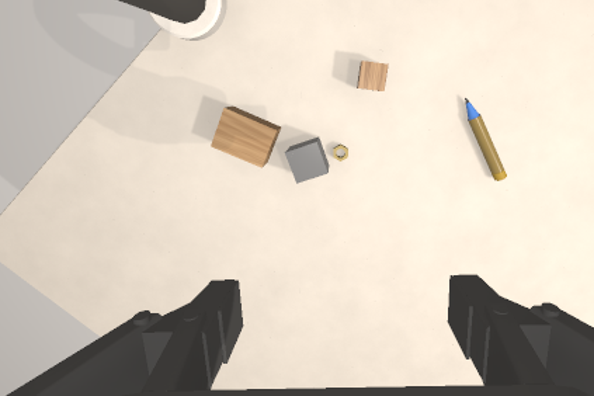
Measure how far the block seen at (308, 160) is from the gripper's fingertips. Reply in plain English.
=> That's about 26.5 centimeters.
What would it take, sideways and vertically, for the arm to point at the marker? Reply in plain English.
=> Move 18.5 centimeters right and 2.6 centimeters up to align with the marker.
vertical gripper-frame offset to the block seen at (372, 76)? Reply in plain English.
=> 10.6 centimeters up in the tool frame.
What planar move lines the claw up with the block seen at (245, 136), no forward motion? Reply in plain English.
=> Translate 11.8 centimeters left and 3.5 centimeters up.
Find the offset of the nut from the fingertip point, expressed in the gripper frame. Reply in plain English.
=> 0.5 centimeters right, 1.6 centimeters up and 29.3 centimeters forward to reach the nut.
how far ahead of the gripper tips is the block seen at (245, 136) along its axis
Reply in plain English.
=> Still 27.0 centimeters.
